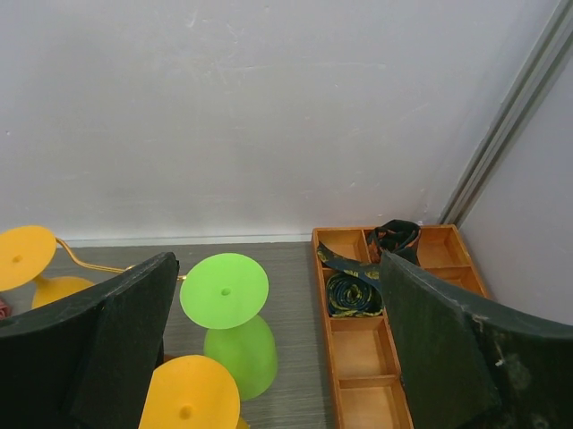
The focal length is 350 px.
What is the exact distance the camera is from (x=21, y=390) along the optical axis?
0.063m

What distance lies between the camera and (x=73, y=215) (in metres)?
0.622

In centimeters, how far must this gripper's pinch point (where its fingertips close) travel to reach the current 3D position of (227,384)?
14.6

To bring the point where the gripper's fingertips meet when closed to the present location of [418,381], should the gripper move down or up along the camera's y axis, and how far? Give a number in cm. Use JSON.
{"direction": "down", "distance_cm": 3.2}

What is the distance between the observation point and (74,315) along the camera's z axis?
82mm

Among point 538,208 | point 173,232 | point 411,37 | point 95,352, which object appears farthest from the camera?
point 173,232

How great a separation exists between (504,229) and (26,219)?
798 millimetres

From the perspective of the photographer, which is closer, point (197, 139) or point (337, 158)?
point (197, 139)

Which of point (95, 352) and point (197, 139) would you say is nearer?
point (95, 352)

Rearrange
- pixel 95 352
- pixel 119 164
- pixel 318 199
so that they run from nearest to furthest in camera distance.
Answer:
pixel 95 352, pixel 119 164, pixel 318 199

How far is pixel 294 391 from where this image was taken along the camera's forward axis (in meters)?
0.494

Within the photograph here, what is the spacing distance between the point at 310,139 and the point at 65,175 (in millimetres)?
389

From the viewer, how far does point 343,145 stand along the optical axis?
1.754 feet

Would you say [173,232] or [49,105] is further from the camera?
[173,232]

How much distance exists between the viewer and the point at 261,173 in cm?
57.0

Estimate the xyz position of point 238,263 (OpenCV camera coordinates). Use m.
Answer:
(-0.039, 0.041, 0.320)

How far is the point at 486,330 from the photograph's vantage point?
0.236 ft

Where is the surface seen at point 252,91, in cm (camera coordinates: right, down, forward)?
(-3.9, -16.7, 46.0)

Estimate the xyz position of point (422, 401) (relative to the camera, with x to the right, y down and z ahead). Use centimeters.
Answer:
(4.2, 5.5, 10.5)

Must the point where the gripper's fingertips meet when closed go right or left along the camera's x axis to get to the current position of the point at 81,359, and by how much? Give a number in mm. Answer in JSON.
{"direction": "left", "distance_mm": 44}

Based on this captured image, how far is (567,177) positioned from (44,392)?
1.738 ft

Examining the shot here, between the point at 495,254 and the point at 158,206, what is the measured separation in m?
0.561

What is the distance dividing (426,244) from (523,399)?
0.632 metres

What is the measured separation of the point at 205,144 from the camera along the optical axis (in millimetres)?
521

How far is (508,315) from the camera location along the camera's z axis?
0.267ft

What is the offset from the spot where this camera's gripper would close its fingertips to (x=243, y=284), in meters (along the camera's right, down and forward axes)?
(-0.031, 0.040, 0.156)

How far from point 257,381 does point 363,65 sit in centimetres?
39.2
